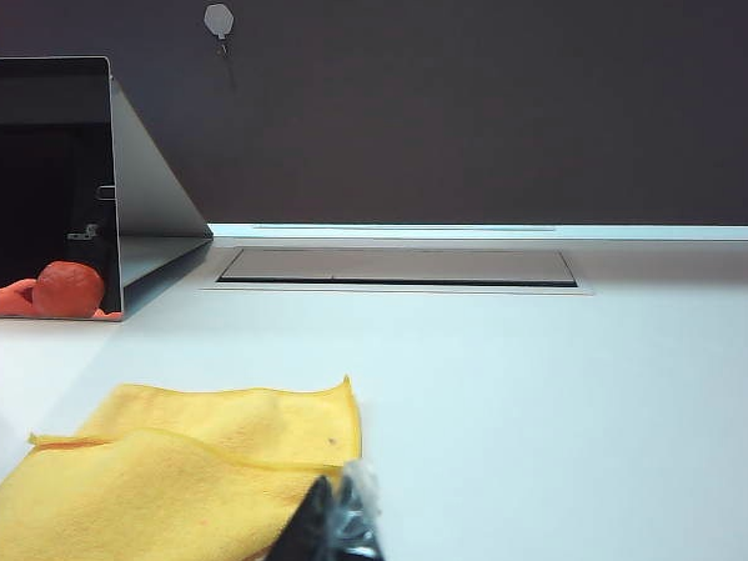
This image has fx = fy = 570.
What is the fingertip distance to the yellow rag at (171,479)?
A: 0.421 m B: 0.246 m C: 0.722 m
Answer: B
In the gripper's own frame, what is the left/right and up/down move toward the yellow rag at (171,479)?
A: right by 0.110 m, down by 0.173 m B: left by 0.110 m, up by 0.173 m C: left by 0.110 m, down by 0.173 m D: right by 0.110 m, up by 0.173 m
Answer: C
